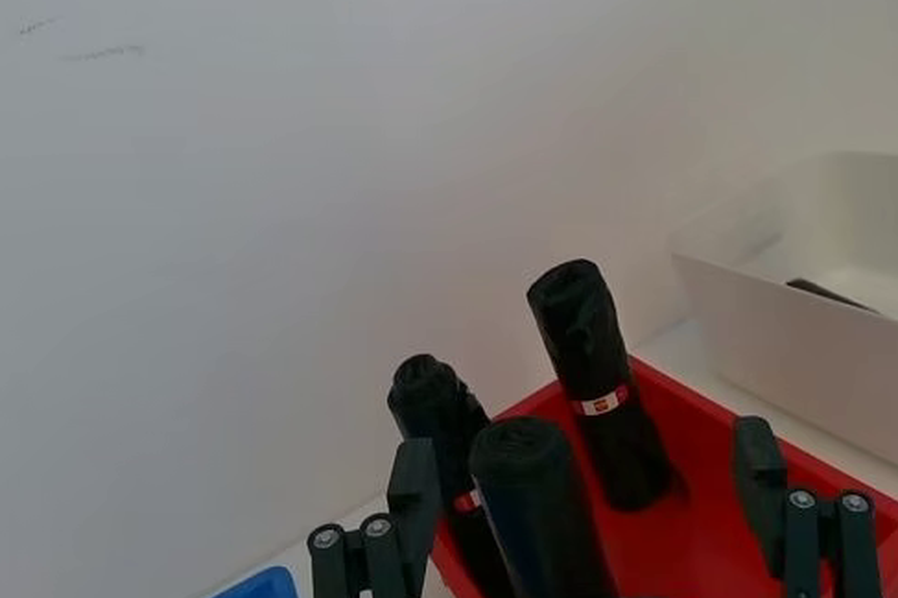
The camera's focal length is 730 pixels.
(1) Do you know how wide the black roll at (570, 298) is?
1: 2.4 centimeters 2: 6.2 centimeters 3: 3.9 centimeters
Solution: 3
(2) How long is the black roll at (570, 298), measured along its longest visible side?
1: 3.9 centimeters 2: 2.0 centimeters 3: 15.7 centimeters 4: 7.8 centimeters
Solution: 3
